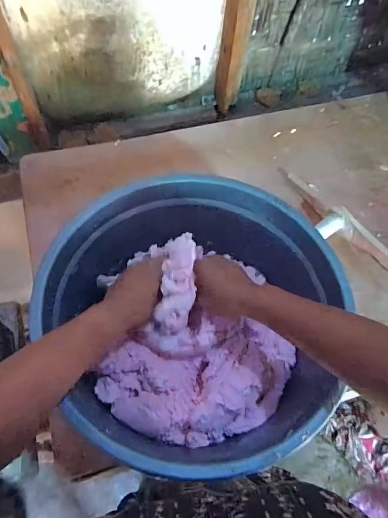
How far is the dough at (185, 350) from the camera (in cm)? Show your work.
Edges: (127, 263), (269, 418)
Physical size ≈ 29.8 cm
Size in the image = √((269 − 127)² + (418 − 263)²) = 210 px
Focal length ≈ 360 px
Depth = focal length × physical size / size in the image = 360 × 29.8 / 210 = 51.1 cm
